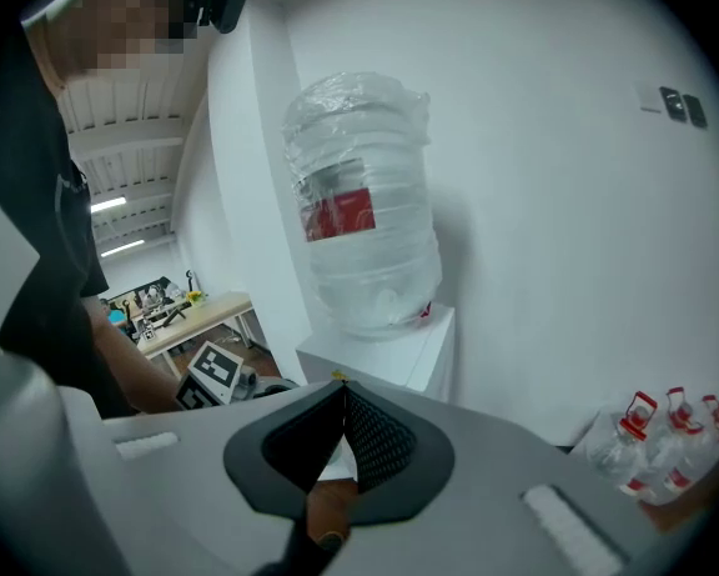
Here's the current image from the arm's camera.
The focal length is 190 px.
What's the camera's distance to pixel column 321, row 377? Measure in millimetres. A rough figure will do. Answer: approximately 400 mm
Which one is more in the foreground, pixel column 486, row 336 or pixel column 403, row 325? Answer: pixel column 403, row 325
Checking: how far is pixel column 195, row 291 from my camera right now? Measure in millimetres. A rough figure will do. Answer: approximately 1516 mm
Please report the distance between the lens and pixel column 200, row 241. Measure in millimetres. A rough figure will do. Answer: approximately 2191 mm
